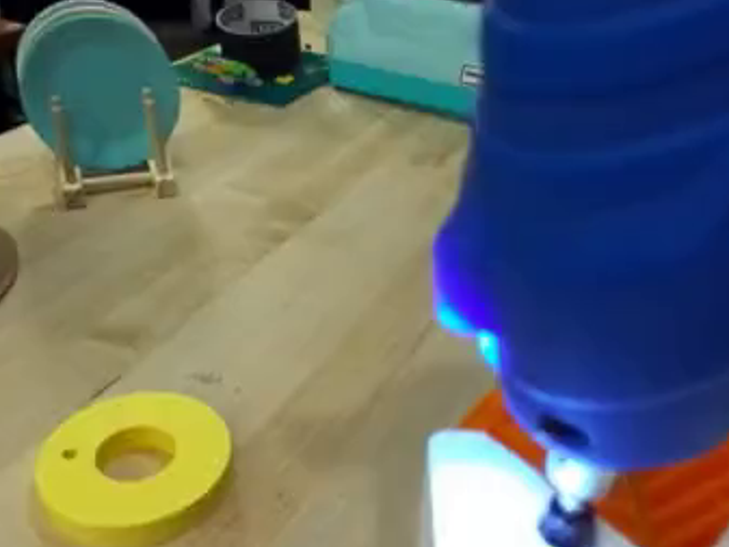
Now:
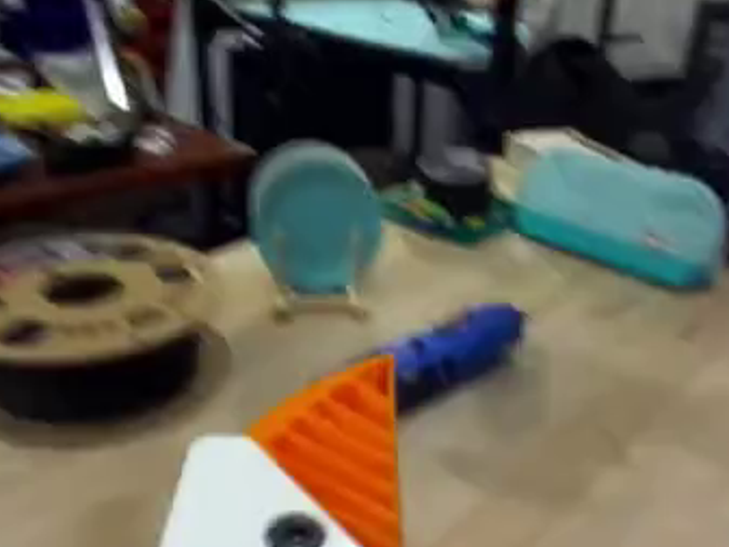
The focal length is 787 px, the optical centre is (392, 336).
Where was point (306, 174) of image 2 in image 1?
[75, 32]
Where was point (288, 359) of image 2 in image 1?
[87, 249]
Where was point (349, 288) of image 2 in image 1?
[151, 163]
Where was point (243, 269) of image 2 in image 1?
[20, 153]
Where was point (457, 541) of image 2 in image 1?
[299, 414]
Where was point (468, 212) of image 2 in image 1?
[276, 70]
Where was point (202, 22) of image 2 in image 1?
out of view
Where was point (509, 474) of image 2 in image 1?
[347, 337]
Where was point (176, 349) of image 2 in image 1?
out of view
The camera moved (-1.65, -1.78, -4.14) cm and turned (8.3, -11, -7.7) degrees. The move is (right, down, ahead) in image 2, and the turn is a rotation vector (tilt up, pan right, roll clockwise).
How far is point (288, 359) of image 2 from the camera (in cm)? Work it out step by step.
In image 1: (87, 249)
Lens distortion: small
Corrected for the turn = (87, 249) rotated by (-8.3, 11, 7.7) degrees = (258, 337)
Disparity in x = 258 - 288 = -30 px
Pixels from centre = 258 - 392 = -134 px
Depth = (focal length * move right - pixels from centre * move ahead) / disparity = (787 * (-1.65) - (-134) * (-4.14)) / (-30) = (-1298.55 - 554.76) / (-30) = -1853.31 / (-30) = 61.8 cm
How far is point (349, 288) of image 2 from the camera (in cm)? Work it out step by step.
In image 1: (151, 163)
Lens distortion: small
Corrected for the turn = (151, 163) rotated by (-8.3, 11, 7.7) degrees = (328, 265)
Disparity in y = 265 - 288 = -23 px
Pixels from centre = 265 - 336 = -71 px
Depth = (focal length * move down - pixels from centre * move ahead) / disparity = (787 * (-1.78) - (-71) * (-4.14)) / (-23) = (-1400.86 - 293.94) / (-23) = -1694.8 / (-23) = 73.7 cm
